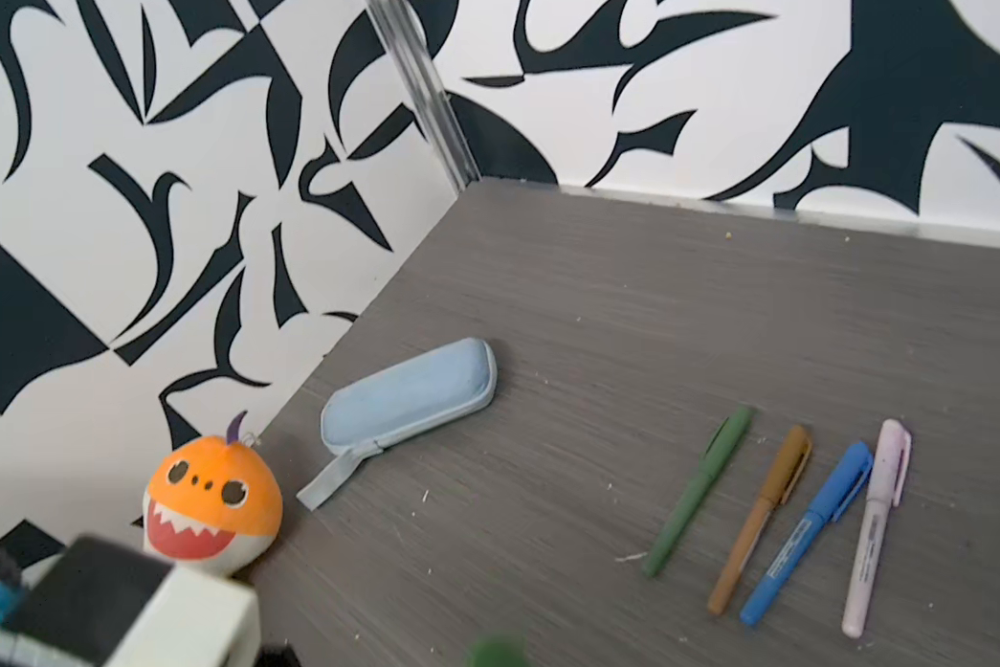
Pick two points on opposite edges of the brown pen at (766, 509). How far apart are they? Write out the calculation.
Actual size ≈ 13.7 cm
Edge pixels: (714, 614), (806, 430)
Size in pixels = √((806 - 714)² + (614 - 430)²) = 206 px
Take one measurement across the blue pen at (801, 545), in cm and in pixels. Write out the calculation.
Actual size ≈ 13.5 cm
Edge pixels: (747, 624), (868, 449)
Size in pixels = √((868 - 747)² + (624 - 449)²) = 213 px
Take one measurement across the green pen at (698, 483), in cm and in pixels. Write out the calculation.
Actual size ≈ 14.1 cm
Edge pixels: (644, 573), (747, 405)
Size in pixels = √((747 - 644)² + (573 - 405)²) = 197 px
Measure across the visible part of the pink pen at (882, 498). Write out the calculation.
Actual size ≈ 13.7 cm
Edge pixels: (851, 637), (900, 423)
Size in pixels = √((900 - 851)² + (637 - 423)²) = 220 px
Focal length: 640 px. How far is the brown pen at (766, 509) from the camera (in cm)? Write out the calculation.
Distance = focal length × actual size / size in pixels = 640 × 13.7 / 206 = 42.6 cm
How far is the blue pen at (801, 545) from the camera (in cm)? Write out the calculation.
Distance = focal length × actual size / size in pixels = 640 × 13.5 / 213 = 40.6 cm
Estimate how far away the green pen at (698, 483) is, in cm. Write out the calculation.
Distance = focal length × actual size / size in pixels = 640 × 14.1 / 197 = 45.8 cm
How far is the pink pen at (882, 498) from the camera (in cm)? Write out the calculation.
Distance = focal length × actual size / size in pixels = 640 × 13.7 / 220 = 39.9 cm
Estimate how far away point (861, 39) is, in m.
0.484
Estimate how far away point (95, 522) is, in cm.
68.3
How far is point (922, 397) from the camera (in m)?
0.438
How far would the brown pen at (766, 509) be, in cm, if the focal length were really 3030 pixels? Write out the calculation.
Distance = focal length × actual size / size in pixels = 3030 × 13.7 / 206 = 201.5 cm
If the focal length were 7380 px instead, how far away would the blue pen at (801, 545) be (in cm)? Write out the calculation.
Distance = focal length × actual size / size in pixels = 7380 × 13.5 / 213 = 467.7 cm
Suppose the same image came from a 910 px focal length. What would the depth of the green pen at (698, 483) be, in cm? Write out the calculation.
Distance = focal length × actual size / size in pixels = 910 × 14.1 / 197 = 65.1 cm
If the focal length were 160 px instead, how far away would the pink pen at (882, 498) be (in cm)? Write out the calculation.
Distance = focal length × actual size / size in pixels = 160 × 13.7 / 220 = 10.0 cm
